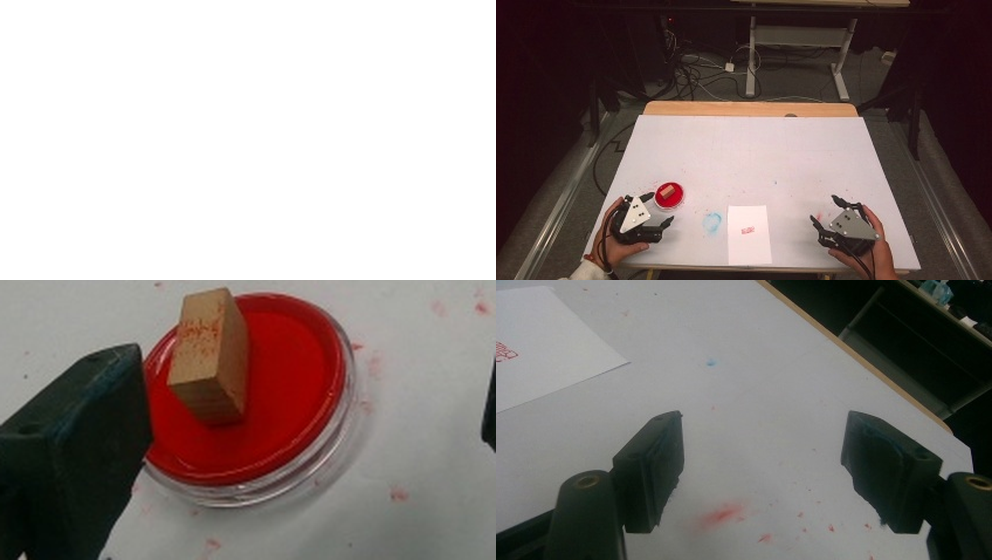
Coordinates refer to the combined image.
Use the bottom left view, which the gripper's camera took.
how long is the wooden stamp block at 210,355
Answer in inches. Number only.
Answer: 1.6
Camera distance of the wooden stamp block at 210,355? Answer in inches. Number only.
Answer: 4.9
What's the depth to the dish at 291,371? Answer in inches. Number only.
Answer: 5.8
